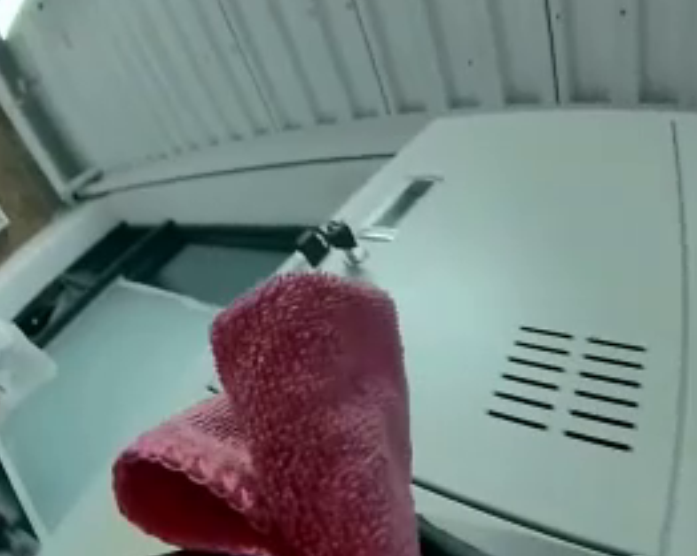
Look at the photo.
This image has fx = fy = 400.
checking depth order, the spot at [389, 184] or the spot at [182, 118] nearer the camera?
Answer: spot at [389, 184]
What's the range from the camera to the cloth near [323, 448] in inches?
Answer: 2.4
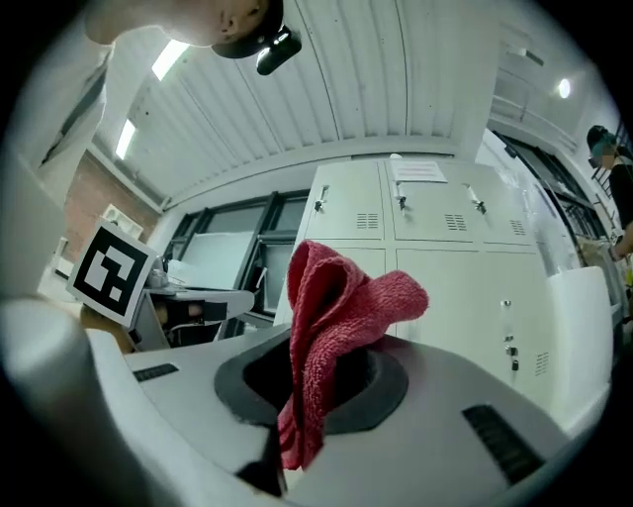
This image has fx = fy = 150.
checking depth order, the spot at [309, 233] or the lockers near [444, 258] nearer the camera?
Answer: lockers near [444, 258]
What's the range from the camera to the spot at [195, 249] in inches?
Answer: 84.1
